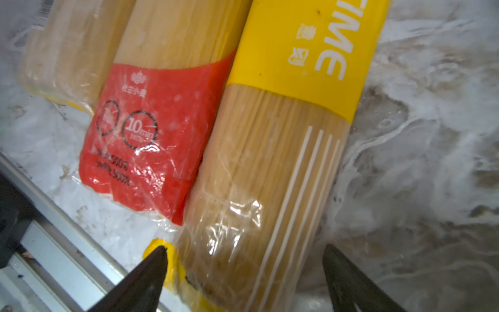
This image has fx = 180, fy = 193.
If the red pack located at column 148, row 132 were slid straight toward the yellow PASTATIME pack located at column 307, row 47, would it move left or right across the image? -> right
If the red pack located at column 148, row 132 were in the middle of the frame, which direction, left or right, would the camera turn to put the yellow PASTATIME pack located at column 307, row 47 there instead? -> right
